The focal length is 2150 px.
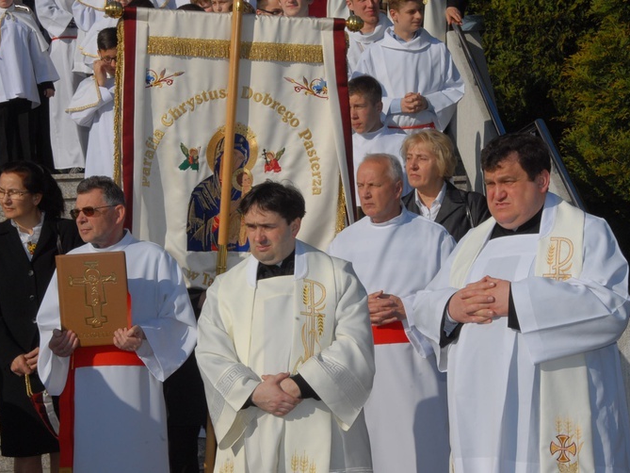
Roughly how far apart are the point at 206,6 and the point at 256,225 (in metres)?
7.73

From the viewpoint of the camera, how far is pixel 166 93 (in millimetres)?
12753

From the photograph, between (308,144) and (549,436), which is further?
(308,144)

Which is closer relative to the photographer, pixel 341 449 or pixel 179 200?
pixel 341 449

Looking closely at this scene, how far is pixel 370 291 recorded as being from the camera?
1275 centimetres

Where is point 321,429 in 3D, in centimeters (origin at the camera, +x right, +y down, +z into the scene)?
(3, 93, 1034)

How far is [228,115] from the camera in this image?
499 inches

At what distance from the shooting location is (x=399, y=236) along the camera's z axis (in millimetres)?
12761

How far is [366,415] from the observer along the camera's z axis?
12715 mm

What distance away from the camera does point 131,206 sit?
1266 centimetres

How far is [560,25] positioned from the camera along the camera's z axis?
23.1 meters

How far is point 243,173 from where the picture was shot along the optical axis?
12.9 m

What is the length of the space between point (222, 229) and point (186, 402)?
1060 mm

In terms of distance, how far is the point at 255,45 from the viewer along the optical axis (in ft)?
42.1

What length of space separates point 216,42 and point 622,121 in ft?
24.5

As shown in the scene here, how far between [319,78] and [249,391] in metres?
3.41

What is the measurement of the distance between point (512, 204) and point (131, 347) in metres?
2.24

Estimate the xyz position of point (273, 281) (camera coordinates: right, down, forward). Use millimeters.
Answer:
(-205, 221, 10631)

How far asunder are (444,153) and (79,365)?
3174mm

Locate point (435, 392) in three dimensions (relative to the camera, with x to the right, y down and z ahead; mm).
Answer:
(713, 922, 12708)
